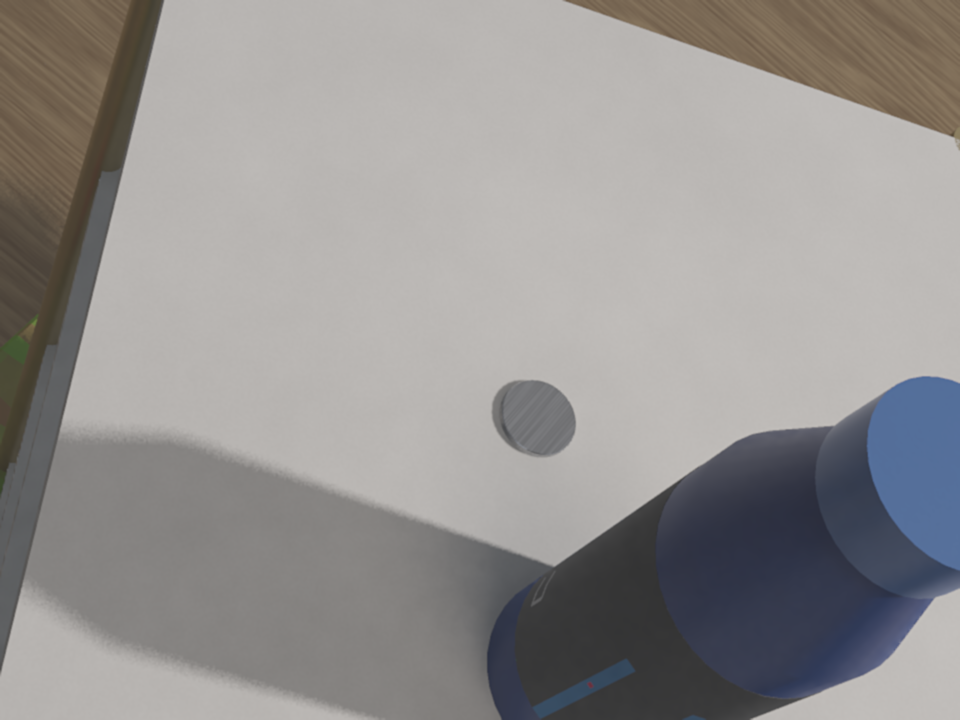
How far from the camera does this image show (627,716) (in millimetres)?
272

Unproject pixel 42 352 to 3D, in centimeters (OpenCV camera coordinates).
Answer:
(-17.5, -0.3, 59.6)

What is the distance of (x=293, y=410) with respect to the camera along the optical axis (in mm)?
318

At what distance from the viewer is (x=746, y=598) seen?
0.756 feet

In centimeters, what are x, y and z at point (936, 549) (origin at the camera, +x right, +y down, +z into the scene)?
(6.3, 2.6, 20.6)

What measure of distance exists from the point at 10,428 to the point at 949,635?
0.451 m

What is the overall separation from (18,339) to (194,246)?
45.1 centimetres

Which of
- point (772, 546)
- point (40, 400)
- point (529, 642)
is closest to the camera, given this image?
point (772, 546)

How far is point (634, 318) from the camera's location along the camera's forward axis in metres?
0.363

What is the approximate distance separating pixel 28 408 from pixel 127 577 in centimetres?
37.9

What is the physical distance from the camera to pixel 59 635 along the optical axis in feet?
0.920

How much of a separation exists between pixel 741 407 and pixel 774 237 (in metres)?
0.053

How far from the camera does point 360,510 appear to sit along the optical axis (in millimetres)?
314

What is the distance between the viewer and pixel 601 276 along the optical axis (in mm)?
364

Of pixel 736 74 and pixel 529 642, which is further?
pixel 736 74

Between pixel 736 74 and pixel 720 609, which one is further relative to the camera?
pixel 736 74

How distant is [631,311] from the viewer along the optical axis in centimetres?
36.3
